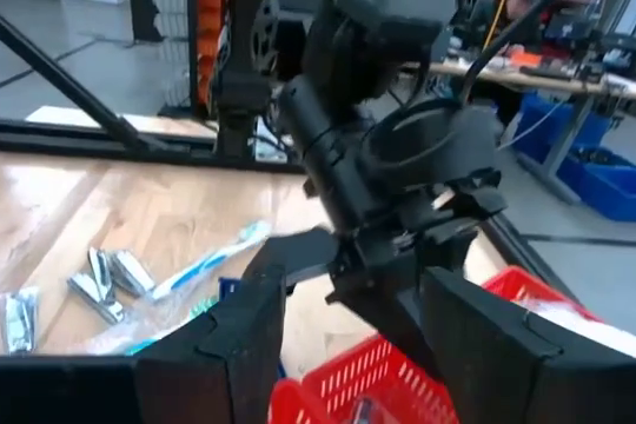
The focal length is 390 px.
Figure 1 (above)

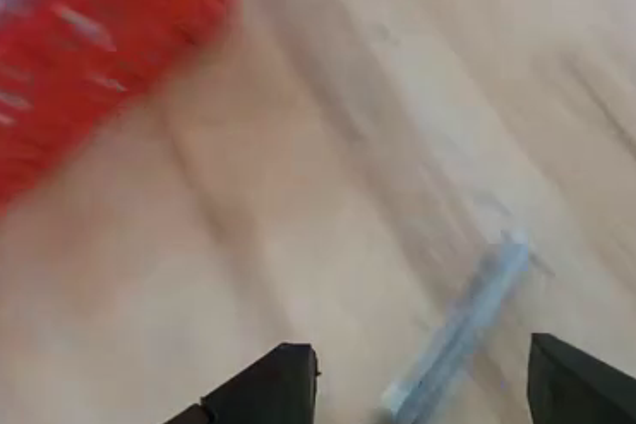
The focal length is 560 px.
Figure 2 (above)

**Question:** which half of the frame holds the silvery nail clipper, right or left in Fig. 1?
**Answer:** Left.

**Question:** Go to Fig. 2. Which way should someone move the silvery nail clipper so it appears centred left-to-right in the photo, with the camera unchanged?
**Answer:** Left.

